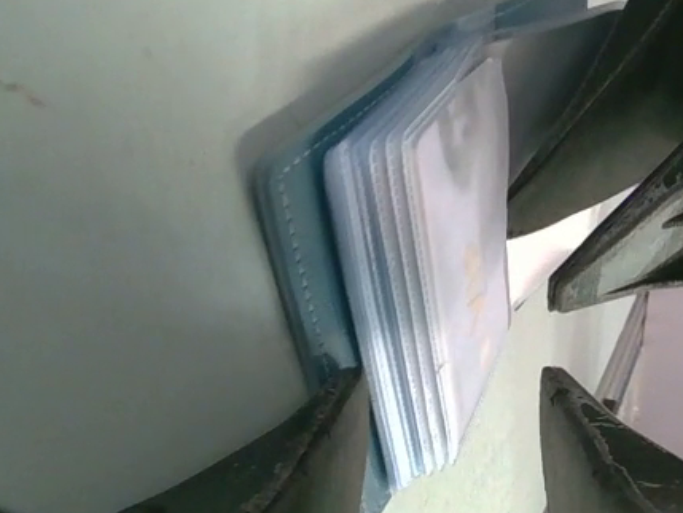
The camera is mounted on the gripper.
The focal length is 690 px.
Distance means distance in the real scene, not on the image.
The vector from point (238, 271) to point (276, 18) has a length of 4.3 centimetres.
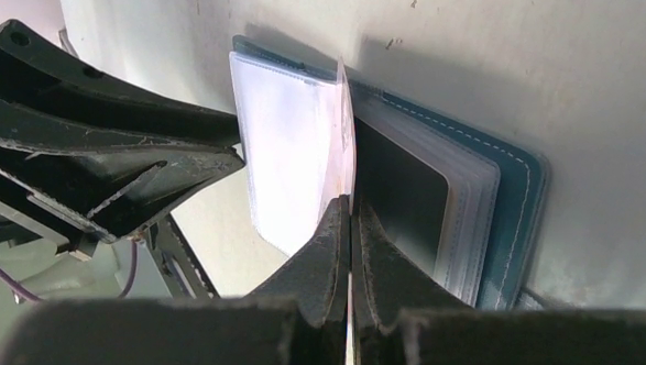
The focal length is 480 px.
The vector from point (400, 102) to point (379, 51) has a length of 1.8 centimetres.
